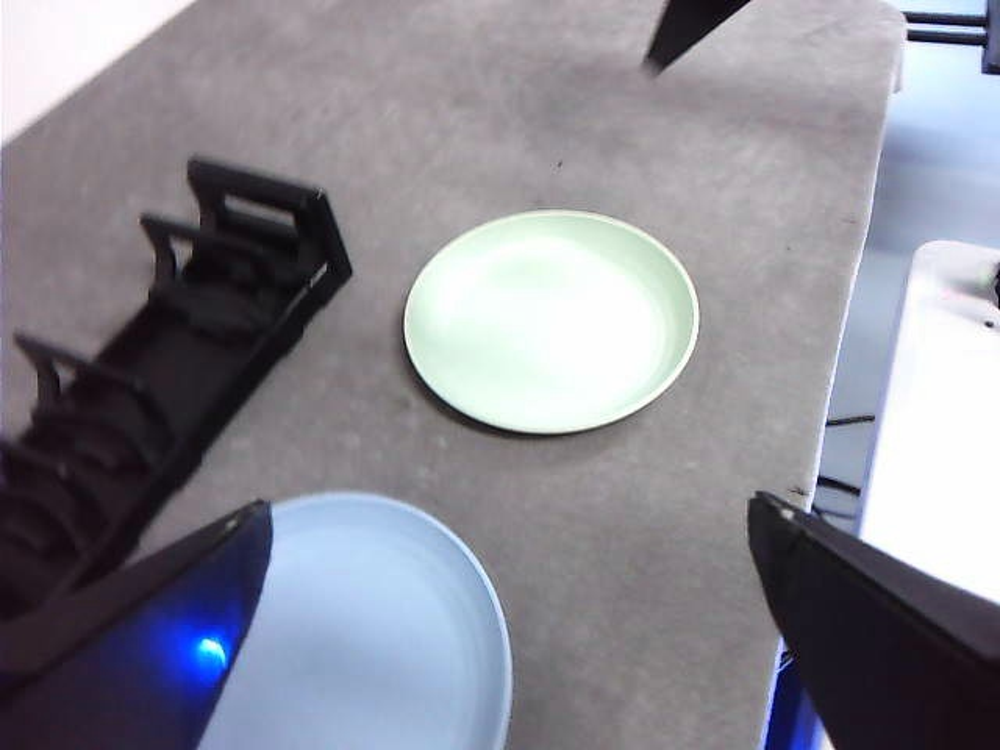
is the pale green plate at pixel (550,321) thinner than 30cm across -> yes
